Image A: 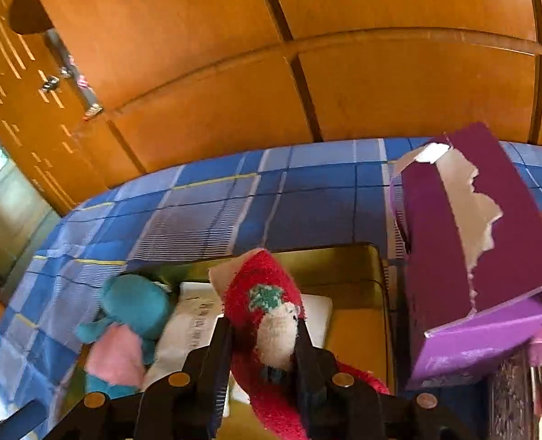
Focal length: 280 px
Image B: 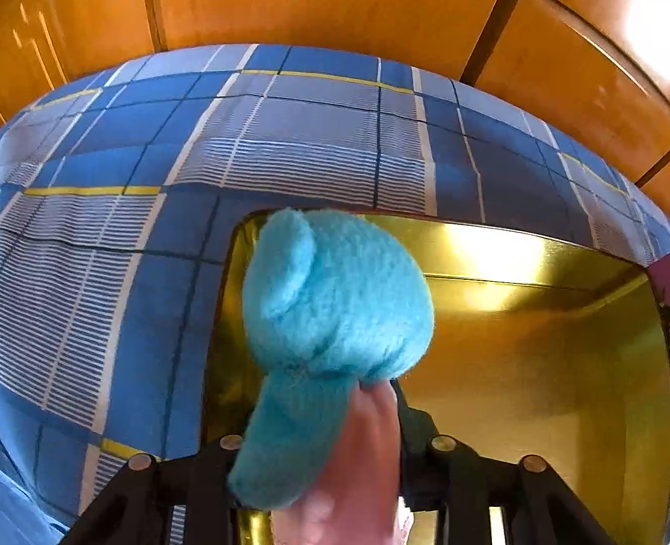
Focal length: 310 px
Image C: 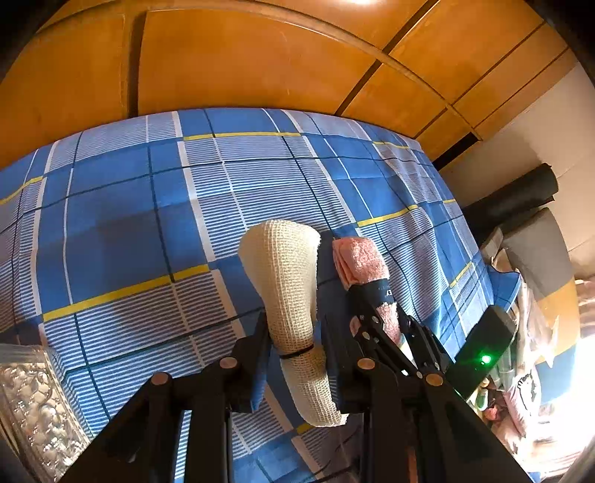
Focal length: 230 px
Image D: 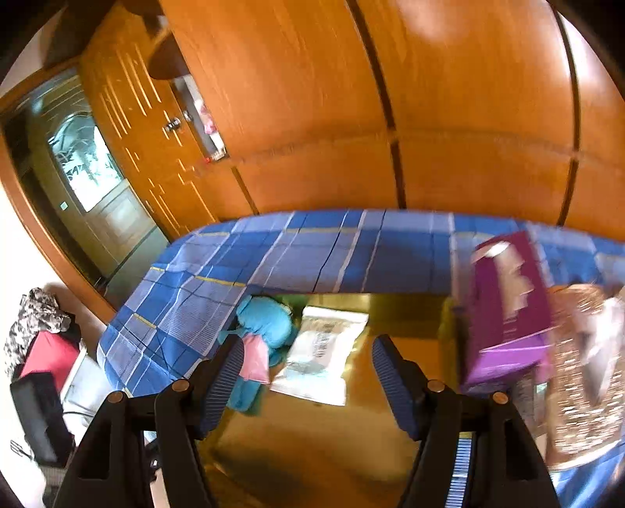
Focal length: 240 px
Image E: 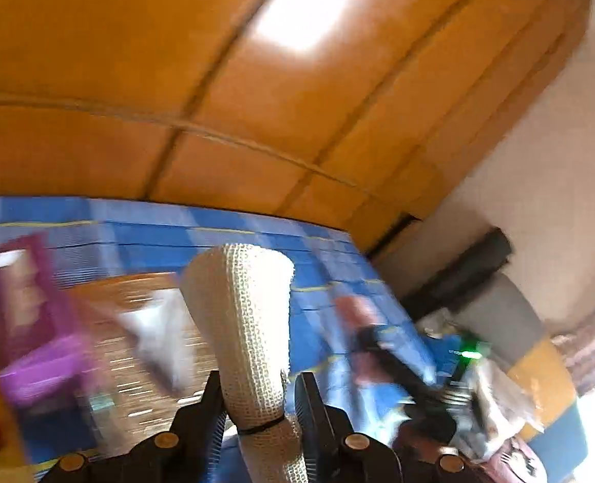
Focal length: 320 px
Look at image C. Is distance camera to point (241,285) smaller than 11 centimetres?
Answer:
no
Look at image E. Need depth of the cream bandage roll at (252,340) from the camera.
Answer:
Somewhere near 10.1 centimetres.
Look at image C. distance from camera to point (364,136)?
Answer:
Close to 38.4 centimetres.
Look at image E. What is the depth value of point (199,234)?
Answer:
I'd estimate 54.2 centimetres.
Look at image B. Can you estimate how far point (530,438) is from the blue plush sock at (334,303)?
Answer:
It comes to 15.4 centimetres.
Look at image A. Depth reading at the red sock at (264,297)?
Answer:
The camera is 10.8 centimetres from the red sock at (264,297).
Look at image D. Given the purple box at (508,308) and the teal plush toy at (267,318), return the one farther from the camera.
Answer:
Looks like the teal plush toy.
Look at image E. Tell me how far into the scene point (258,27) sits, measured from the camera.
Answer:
Roughly 39.9 centimetres from the viewpoint.
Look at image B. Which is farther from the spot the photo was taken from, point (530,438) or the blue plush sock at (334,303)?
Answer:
My answer is point (530,438).
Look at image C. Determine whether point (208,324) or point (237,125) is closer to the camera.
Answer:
The closer one is point (208,324).
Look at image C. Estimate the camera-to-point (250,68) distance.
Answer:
About 22.8 centimetres.
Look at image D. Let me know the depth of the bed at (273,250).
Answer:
Its depth is about 48.1 centimetres.
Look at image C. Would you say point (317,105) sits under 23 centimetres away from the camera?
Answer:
no
